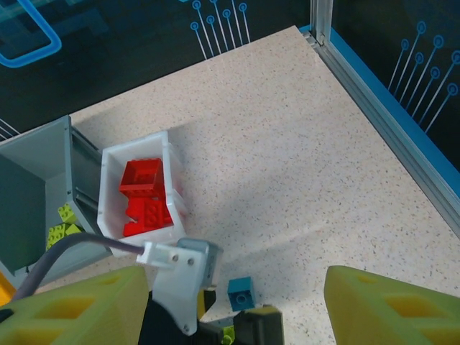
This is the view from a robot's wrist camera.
[request] With image x growing to the right, if the target is the small blue lego at [240, 290] and the gripper is at the red lego at [142, 181], is the error (target x minus gripper x) negative or positive?
[reply] positive
[request] If the white bin at [151, 146] slid sideways at a constant speed, which way, right or left, would get it out of the photo sooner?
[reply] left
[request] If the camera photo were rotated 360 degrees, which side of the red lego at [142, 181] would the small blue lego at [240, 290] appear on: left or right?
[reply] right
